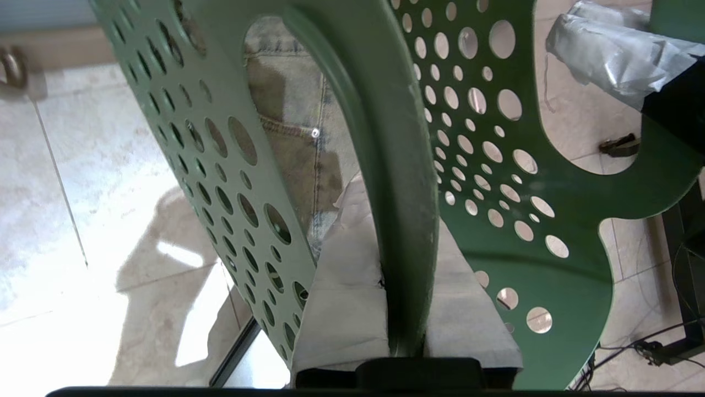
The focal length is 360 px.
far object pixel (596, 382) vs pixel (92, 31):
Pixel (596, 382).
pixel (18, 261) range from camera:
59.4 centimeters.
pixel (623, 374) depth:
83.5 centimeters.
less depth (pixel (99, 244) vs pixel (551, 86)):
Pixel (99, 244).
range pixel (551, 86) to pixel (99, 244):
111.6 centimeters.
